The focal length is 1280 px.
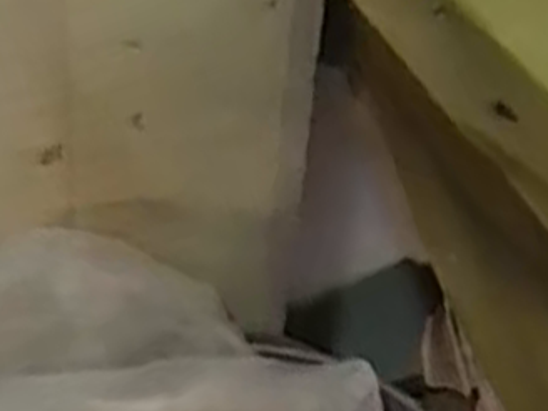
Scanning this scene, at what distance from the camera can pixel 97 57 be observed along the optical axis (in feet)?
2.385

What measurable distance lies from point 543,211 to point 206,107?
270 millimetres

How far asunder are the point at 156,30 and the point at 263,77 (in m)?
0.077

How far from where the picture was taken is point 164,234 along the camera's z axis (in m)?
0.814

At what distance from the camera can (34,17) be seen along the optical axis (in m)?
0.693

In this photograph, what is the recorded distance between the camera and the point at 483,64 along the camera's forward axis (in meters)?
0.632

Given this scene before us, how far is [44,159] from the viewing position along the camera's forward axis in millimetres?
745

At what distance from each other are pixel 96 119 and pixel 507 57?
249 mm

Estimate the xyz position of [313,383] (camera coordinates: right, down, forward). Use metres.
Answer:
(0.021, 0.097, 0.695)

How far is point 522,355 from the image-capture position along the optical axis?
2.113 feet

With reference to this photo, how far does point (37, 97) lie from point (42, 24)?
44 mm

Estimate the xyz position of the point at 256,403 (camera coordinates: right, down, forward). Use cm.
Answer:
(-0.9, 10.6, 68.7)

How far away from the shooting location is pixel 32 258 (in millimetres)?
745

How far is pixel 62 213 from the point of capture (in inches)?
30.23

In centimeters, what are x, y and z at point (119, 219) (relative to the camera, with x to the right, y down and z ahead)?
(-9.3, 0.9, 79.1)

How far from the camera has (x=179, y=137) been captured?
30.68 inches
